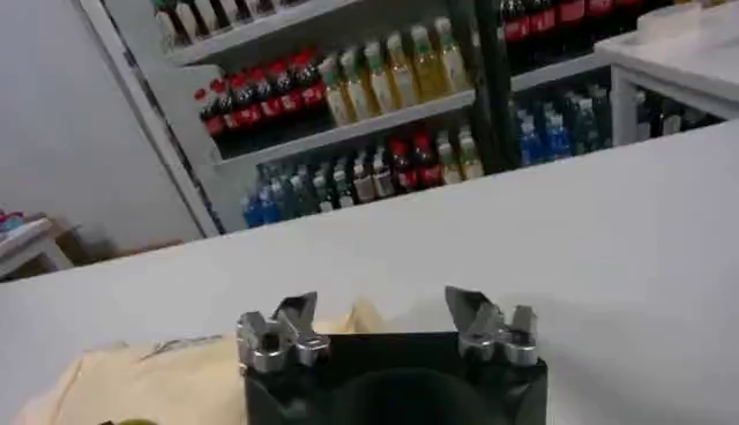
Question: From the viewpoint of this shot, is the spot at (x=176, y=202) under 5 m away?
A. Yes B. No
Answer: A

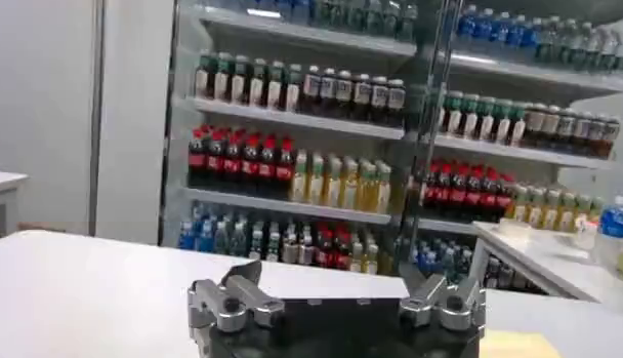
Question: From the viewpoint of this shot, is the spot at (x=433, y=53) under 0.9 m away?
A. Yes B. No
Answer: B

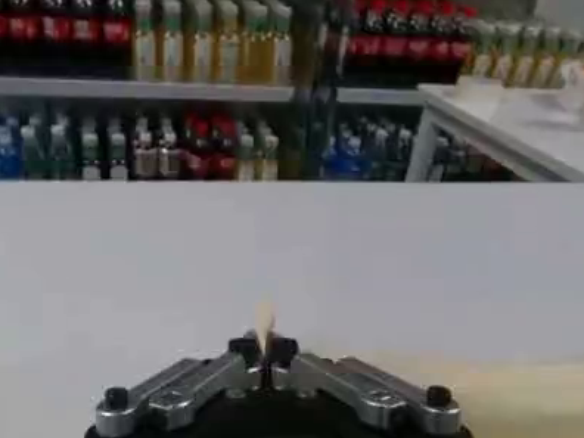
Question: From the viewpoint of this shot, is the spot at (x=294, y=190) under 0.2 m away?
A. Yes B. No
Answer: B

